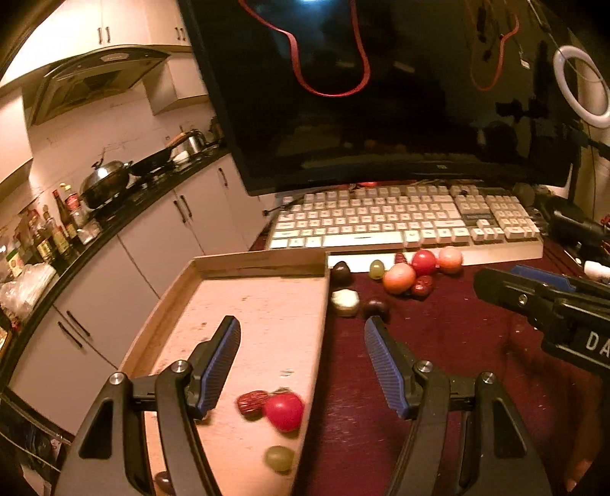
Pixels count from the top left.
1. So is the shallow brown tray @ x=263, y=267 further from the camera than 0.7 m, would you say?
no
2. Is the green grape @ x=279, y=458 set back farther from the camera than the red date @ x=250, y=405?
no
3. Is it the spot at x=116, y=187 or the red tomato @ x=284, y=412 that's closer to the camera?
Going with the red tomato @ x=284, y=412.
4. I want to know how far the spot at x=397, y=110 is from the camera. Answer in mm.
Depth: 280 mm.
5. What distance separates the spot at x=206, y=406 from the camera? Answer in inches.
I'd say 2.4 in.
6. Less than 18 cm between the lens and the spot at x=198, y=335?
no
